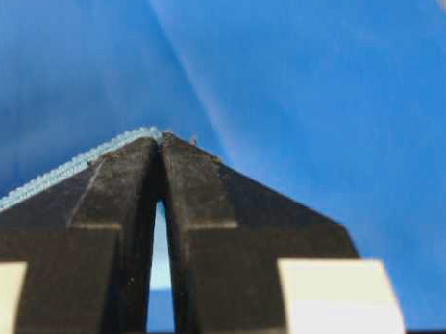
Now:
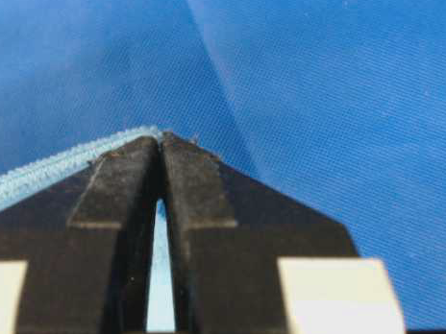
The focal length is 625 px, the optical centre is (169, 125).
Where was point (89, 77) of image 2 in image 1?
[39, 2]
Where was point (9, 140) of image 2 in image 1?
out of view
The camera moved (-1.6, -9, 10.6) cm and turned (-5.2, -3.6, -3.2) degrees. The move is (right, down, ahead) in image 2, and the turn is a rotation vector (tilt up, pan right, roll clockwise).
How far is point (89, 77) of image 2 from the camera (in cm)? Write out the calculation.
Match in image 1: (39, 2)
Lens distortion: small
Corrected for the turn = (39, 2) rotated by (5.2, 3.6, 3.2) degrees = (86, -63)
Shift in y = -63 − 77 = -140 px
Pixels from centre = -63 − 125 = -188 px
Depth = (focal length × move down − pixels from centre × move ahead) ÷ shift = (625 × (-9) − (-188) × 10.6) ÷ (-140) = (-5625 − (-1992.8)) ÷ (-140) = -3632.2 ÷ (-140) = 25.9 cm
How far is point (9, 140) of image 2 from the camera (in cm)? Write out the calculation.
Match in image 1: out of view, so can't triangulate
Depth by eye ≈ 25.4 cm
